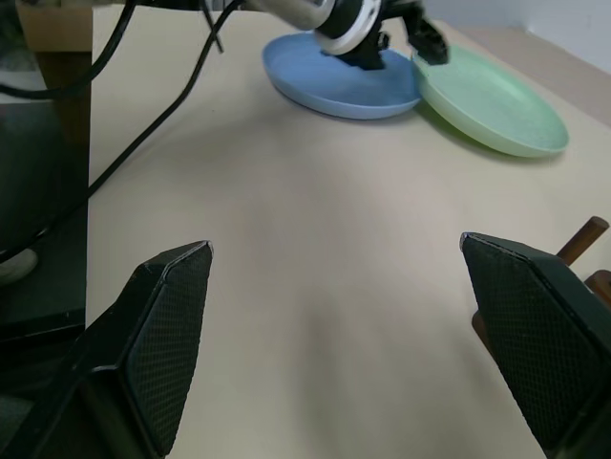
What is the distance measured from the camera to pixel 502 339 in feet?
0.266

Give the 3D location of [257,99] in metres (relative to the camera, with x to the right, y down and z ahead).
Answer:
(-0.042, -0.126, 0.368)

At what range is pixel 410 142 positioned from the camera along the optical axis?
14.03 inches

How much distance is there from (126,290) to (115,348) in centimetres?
1.3

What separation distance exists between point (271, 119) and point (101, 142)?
14.5 centimetres

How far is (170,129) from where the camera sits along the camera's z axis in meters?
0.313

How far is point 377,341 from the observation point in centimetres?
20.9

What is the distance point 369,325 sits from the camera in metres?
0.216

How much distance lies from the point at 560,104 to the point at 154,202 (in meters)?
0.509

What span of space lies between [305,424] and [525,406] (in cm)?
12.2

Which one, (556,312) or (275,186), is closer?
(556,312)

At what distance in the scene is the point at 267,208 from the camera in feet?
0.892

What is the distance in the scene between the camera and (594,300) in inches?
2.51

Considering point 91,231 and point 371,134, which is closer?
point 91,231

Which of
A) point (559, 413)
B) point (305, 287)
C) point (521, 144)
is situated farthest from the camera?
point (521, 144)

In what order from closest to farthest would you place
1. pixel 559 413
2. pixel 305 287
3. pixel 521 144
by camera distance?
pixel 559 413
pixel 305 287
pixel 521 144

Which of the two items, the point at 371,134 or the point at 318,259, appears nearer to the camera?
the point at 318,259

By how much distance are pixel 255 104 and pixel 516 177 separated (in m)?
0.252

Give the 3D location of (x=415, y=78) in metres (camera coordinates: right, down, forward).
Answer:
(0.124, -0.162, 0.405)

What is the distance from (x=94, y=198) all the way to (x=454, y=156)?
0.305 meters

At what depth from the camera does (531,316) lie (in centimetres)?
7.1

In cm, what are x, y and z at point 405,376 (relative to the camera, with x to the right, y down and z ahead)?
(5.4, 7.7, 19.6)

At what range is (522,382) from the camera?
74 mm
